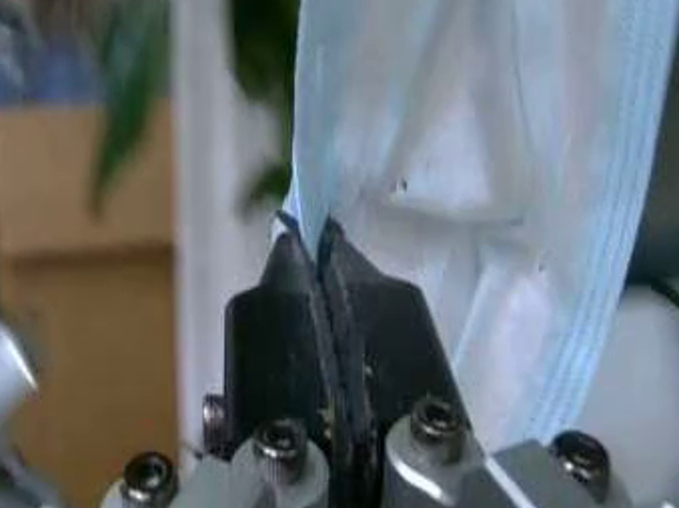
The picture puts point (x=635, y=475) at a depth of 17.5 in.
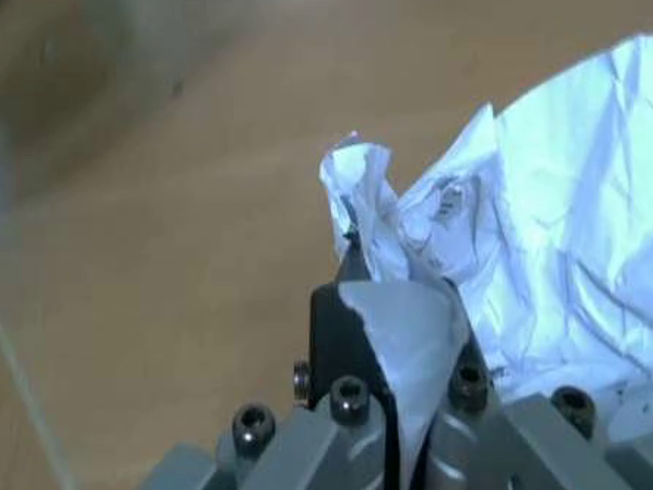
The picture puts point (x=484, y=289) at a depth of 6.0 in.
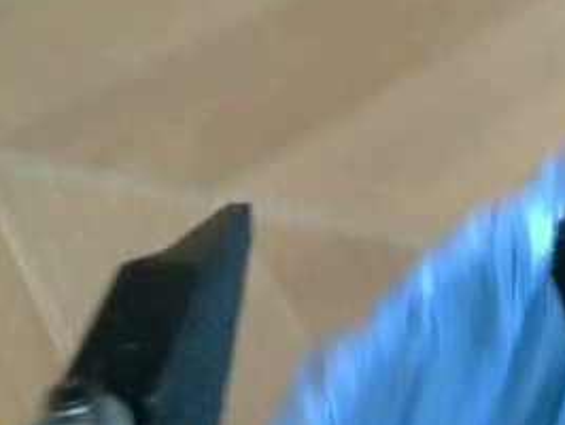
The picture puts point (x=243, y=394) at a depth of 18.6 in.
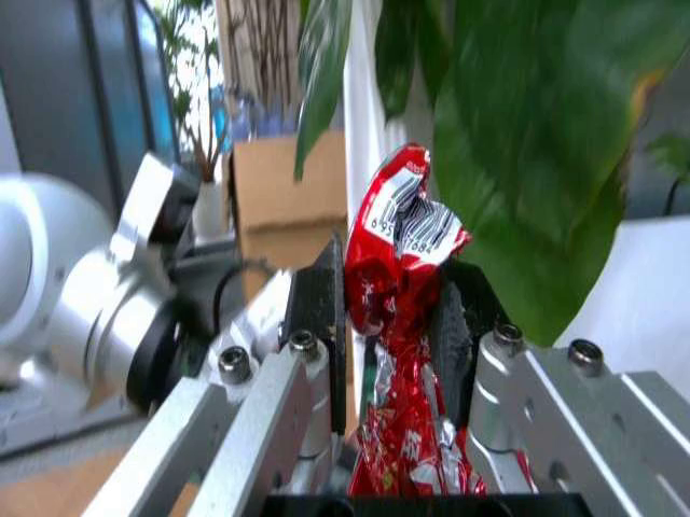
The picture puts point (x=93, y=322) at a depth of 9.4 in.
